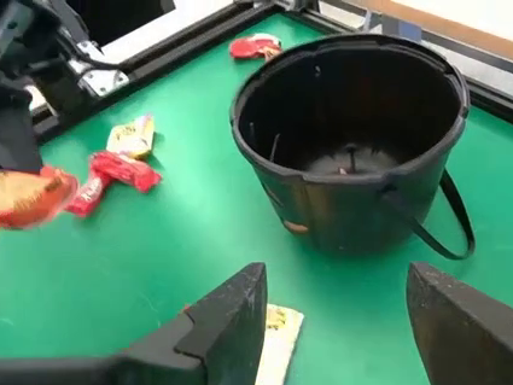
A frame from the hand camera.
Which way and how far, horizontally and vertically, to line the fingers up with the yellow candy? (Unit: centimeters) Answer in JSON. Count right and up as positive. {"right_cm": -3.2, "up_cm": -15.5}
remaining gripper advance to the yellow candy? (Unit: centimeters) Answer in JSON. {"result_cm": 16.5}
fingertips—the black bowl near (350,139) distance? (Unit: centimeters) Answer in JSON. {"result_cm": 32.7}
